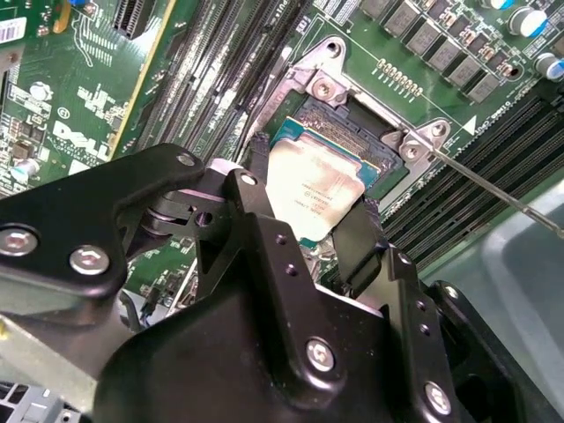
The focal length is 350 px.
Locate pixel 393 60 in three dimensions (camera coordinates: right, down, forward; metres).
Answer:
(0.043, -0.056, 0.131)

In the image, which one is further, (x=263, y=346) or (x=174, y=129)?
(x=174, y=129)

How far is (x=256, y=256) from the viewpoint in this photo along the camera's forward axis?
0.079m

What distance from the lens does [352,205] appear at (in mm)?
154

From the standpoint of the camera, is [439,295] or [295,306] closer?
[295,306]

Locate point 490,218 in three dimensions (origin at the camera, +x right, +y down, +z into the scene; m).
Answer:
(0.102, 0.005, 0.169)

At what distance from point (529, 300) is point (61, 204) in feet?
0.566

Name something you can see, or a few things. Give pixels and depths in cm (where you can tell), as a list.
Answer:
- thin wire locking lever (493, 189)
- cpu (310, 189): 14.7 cm

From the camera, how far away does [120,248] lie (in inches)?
2.64

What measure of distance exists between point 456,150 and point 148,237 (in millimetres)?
130

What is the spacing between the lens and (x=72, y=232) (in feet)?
0.210

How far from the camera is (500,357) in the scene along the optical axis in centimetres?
9.1

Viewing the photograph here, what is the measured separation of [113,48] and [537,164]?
7.17 inches

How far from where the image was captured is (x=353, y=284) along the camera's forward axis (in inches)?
5.11

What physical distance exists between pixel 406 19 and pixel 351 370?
0.364ft

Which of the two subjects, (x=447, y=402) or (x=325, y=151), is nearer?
(x=447, y=402)

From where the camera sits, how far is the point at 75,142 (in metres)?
0.163

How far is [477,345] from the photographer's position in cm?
9.4
